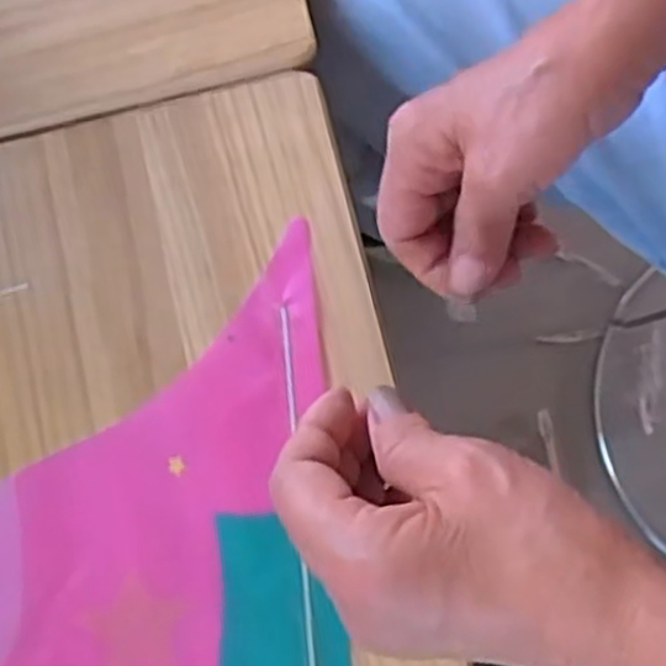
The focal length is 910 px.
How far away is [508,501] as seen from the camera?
0.285 metres

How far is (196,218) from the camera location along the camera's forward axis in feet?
1.366

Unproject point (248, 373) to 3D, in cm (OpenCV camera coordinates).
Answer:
(-3.5, 1.6, 40.9)

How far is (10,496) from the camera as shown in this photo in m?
0.415

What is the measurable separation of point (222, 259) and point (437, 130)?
0.419 feet

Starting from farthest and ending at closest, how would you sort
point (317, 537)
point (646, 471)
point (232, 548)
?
point (646, 471)
point (232, 548)
point (317, 537)

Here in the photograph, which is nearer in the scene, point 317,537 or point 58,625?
point 317,537

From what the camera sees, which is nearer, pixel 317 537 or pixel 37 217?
pixel 317 537

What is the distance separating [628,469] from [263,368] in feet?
1.889

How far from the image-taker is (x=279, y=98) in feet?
1.383

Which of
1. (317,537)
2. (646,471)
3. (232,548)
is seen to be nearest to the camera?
(317,537)

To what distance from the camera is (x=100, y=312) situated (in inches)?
16.55

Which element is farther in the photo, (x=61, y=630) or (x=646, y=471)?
(x=646, y=471)

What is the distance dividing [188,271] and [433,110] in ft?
0.469

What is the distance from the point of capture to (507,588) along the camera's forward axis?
27.9cm

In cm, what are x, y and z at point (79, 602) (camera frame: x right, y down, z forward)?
(-10.1, 10.7, 40.6)

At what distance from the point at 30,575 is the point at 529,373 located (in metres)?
0.585

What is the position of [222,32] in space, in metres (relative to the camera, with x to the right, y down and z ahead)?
(-0.051, -0.141, 0.421)

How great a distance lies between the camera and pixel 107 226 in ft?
1.384

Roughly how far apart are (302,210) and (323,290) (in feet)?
0.124

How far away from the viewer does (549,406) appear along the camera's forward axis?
2.936 feet

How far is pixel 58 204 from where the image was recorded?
425 millimetres

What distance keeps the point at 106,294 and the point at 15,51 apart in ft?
0.406
